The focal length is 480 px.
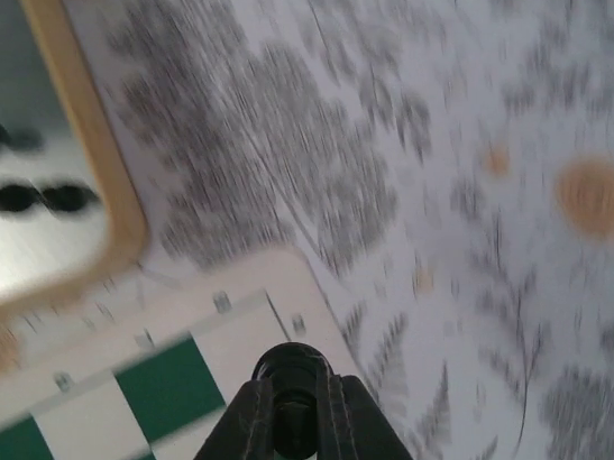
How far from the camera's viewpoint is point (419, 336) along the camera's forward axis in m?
0.221

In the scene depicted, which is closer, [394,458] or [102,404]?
[394,458]

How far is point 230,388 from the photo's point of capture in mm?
209

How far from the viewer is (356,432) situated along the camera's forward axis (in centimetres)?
6.9

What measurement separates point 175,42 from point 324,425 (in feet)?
0.639

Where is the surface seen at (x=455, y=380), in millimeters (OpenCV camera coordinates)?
(68, 69, 222)

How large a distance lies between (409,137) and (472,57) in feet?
0.167

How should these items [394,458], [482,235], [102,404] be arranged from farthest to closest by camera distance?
[482,235]
[102,404]
[394,458]

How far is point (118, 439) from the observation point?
202 millimetres

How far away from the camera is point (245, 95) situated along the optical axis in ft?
0.719

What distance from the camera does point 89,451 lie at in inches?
7.87

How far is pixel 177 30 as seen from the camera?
0.218 meters

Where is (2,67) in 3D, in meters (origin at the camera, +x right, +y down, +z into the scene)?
(-0.132, -0.070, 0.204)

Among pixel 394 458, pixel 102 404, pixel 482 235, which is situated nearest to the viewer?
pixel 394 458

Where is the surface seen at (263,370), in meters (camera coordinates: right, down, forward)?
(-0.010, 0.031, 0.106)

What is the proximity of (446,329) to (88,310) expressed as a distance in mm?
160

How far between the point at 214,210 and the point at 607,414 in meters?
0.208

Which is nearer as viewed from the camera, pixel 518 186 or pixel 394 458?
pixel 394 458

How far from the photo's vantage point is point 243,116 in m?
0.218

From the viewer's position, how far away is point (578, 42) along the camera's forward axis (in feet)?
0.789

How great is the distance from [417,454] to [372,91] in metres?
0.168

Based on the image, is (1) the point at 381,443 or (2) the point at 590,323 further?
(2) the point at 590,323

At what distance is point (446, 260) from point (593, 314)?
7.7 cm
